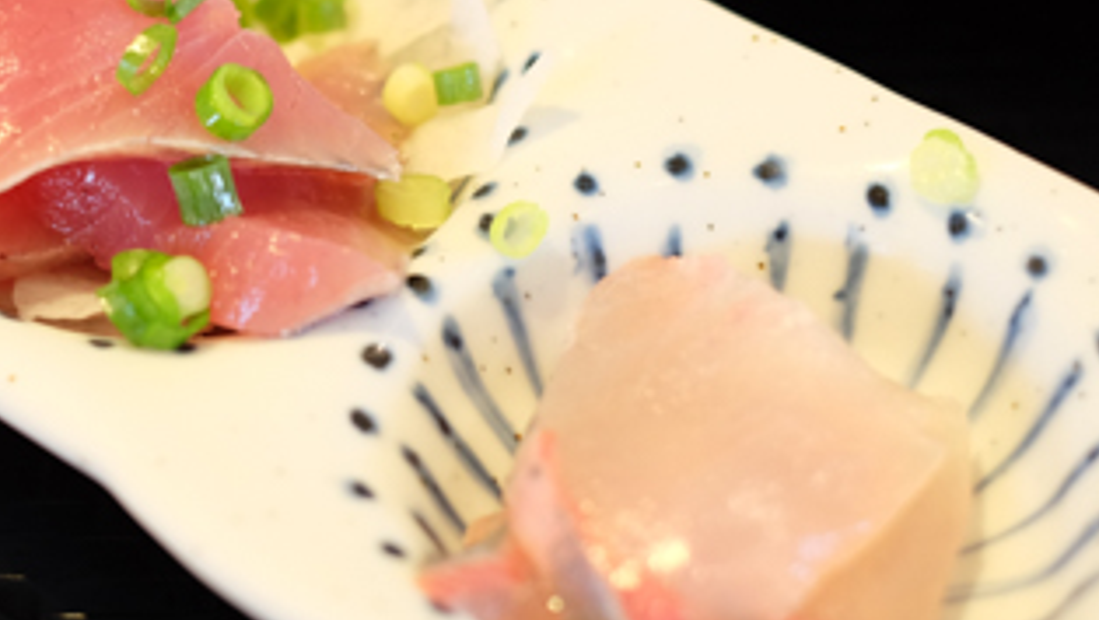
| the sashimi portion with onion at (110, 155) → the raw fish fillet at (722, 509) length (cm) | 7 |
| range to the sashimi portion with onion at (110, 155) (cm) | 24 |
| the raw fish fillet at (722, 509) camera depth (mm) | 213 |
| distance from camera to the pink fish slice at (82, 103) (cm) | 24 |
